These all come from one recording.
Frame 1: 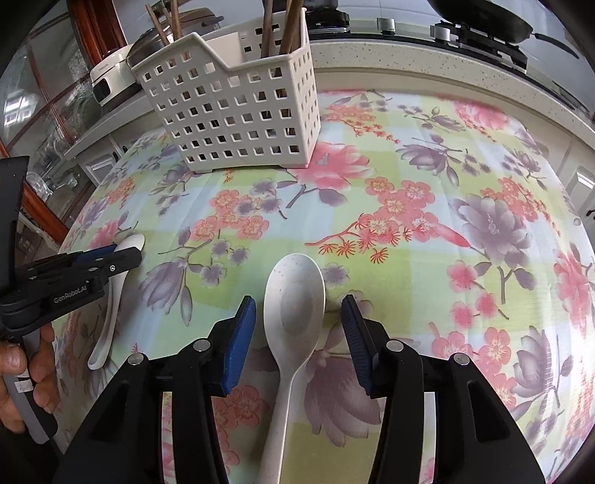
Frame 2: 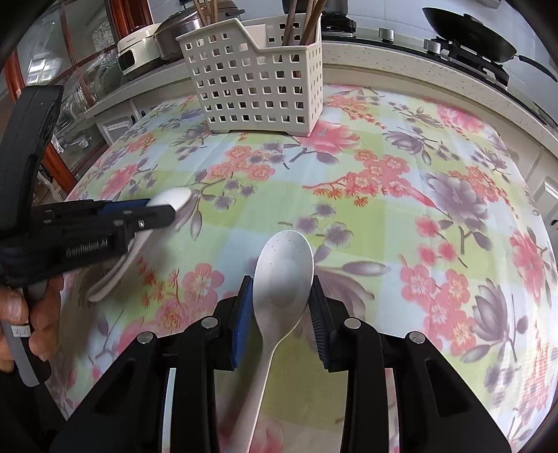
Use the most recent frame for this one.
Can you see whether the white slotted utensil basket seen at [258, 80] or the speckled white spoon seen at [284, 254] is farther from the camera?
the white slotted utensil basket
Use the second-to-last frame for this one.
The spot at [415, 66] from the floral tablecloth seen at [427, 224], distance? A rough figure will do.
240 mm
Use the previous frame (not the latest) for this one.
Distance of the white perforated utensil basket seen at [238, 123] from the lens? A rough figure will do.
173 mm
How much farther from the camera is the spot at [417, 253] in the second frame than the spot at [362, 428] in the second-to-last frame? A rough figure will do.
45 mm
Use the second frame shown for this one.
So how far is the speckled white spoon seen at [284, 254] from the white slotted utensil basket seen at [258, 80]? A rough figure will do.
181 mm
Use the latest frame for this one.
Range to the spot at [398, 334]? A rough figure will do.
106 mm
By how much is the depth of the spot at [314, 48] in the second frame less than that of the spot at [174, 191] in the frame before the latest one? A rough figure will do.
72 mm
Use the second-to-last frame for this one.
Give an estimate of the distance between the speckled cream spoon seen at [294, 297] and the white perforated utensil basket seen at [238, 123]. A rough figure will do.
150 mm
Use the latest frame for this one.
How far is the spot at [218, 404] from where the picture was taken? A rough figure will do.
93 mm
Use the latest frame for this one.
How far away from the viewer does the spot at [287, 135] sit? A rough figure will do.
238 mm
